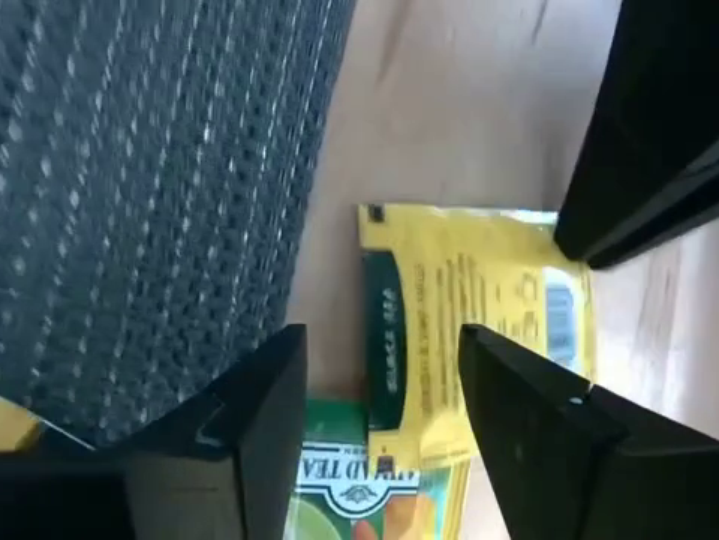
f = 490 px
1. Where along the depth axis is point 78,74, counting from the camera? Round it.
About 10cm from the camera.
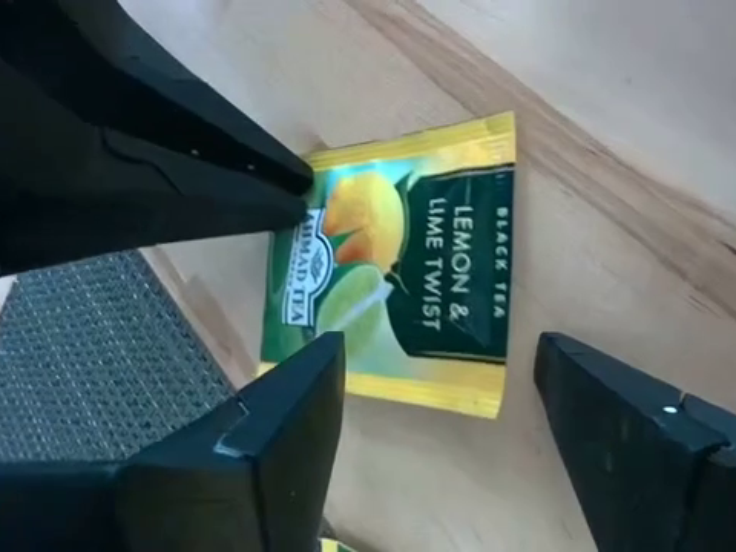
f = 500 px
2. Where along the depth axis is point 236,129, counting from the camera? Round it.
About 13cm from the camera.
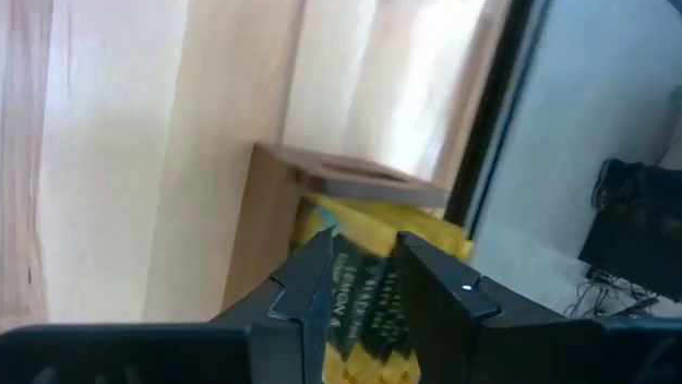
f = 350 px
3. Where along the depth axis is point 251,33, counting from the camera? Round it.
About 16cm from the camera.
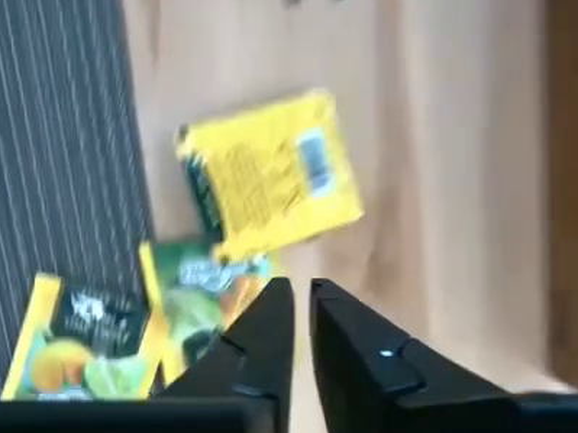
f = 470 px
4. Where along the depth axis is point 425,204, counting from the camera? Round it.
About 24cm from the camera.
